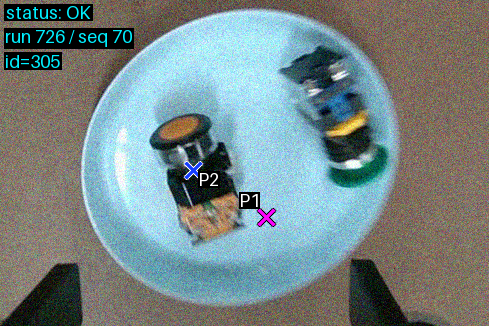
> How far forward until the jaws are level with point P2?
About 8.2 cm.
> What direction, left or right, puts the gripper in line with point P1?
Right.
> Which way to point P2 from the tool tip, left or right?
Left.
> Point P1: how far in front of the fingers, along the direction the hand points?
About 13.3 cm.
